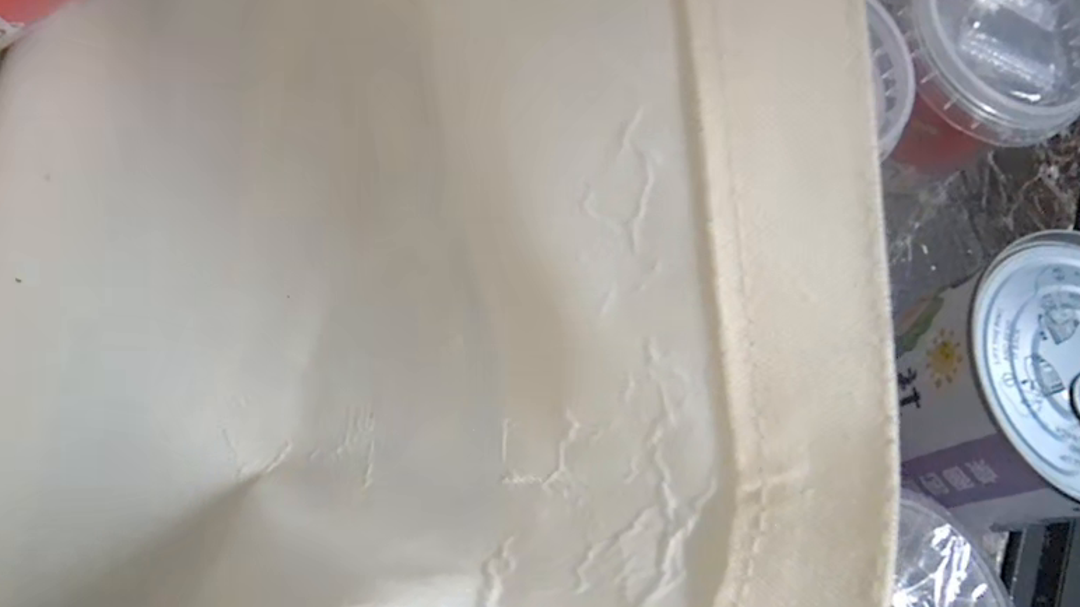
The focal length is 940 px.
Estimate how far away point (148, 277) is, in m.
0.29
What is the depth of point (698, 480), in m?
0.17
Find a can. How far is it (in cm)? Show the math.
Location: (1056, 406)
Edges: (1033, 235), (1069, 518)
Apparent size = √((1069 − 1033)² + (518 − 235)²) = 285 px
Physical size ≈ 7.4 cm
Distance = focal length × physical size ÷ apparent size = 940 × 7.4 ÷ 285 = 24.4 cm
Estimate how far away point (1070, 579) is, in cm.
32.8
